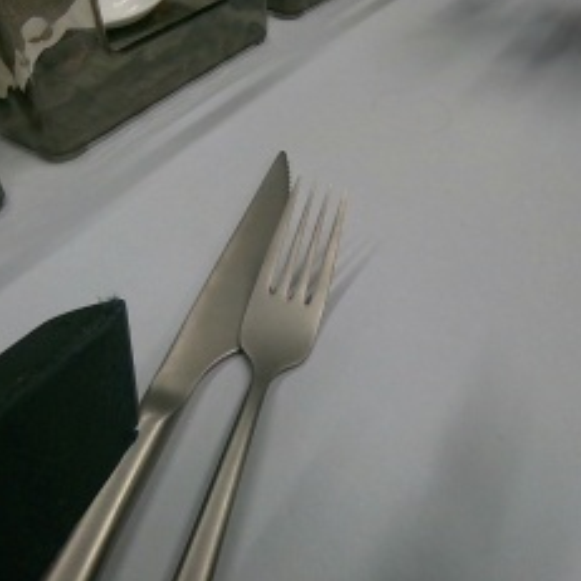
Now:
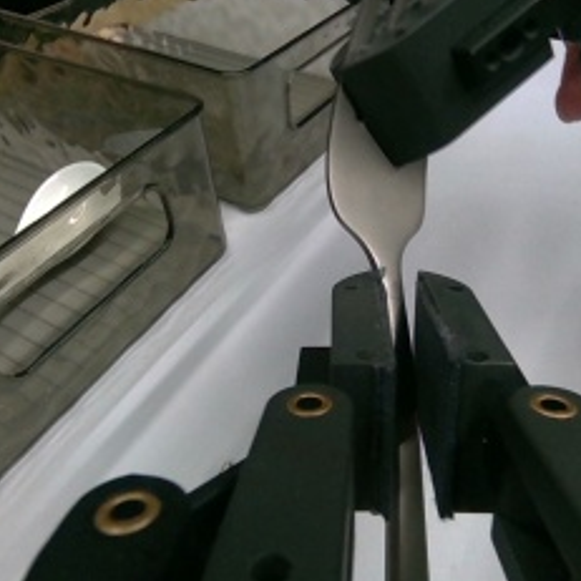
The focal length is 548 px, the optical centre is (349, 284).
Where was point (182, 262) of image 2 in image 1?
[235, 26]
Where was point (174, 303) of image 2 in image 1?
[224, 65]
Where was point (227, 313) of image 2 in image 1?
[270, 76]
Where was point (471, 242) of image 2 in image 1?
[476, 56]
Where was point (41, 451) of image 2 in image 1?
[118, 139]
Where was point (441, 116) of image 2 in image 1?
moved
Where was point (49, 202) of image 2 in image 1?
out of view
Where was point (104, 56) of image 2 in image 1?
out of view
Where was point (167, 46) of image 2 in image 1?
out of view
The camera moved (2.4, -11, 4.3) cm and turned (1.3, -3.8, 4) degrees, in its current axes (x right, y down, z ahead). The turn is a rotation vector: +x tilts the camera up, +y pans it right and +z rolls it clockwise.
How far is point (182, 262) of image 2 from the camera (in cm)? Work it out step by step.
Match in image 1: (235, 26)
Lens distortion: small
Corrected for the turn = (235, 26) rotated by (-1.3, 3.8, -4) degrees = (257, 51)
Parallax in y = 51 - 262 = -211 px
Pixels from centre = 51 - 284 = -233 px
Depth = (focal length * move down - pixels from centre * move ahead) / parallax = (548 * (-11) - (-233) * 4.3) / (-211) = (-6028 - (-1001.9)) / (-211) = -5026.1 / (-211) = 23.8 cm
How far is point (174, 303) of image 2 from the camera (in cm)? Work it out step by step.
Match in image 1: (224, 65)
Lens distortion: small
Corrected for the turn = (224, 65) rotated by (-1.3, 3.8, -4) degrees = (248, 90)
Parallax in y = 90 - 303 = -213 px
Pixels from centre = 90 - 284 = -194 px
Depth = (focal length * move down - pixels from centre * move ahead) / parallax = (548 * (-11) - (-194) * 4.3) / (-213) = (-6028 - (-834.2)) / (-213) = -5193.8 / (-213) = 24.4 cm
